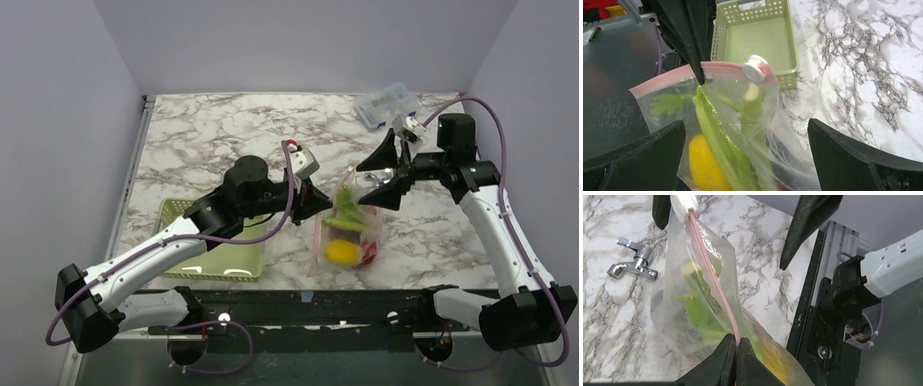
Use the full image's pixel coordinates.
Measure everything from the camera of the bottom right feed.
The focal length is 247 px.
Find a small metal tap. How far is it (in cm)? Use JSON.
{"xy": [632, 267], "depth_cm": 45.4}
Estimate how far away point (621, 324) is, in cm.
41.7
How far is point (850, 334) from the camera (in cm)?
52.1
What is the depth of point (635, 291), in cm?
45.1
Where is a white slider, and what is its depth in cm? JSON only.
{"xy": [683, 198], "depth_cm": 13.4}
